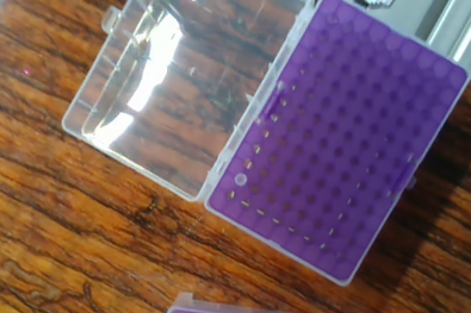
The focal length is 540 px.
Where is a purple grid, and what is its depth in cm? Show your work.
Pixel: (340, 137)
Opposite edges: (278, 245), (398, 35)
Span in the image = √((398 − 278)² + (245 − 35)²) = 242 px
True span ≈ 11.7 cm
Distance from the camera = focal length × true span / span in the image = 540 × 11.7 / 242 = 26.1 cm
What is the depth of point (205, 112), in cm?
30.7
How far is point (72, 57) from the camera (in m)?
0.31
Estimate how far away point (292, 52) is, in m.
0.26
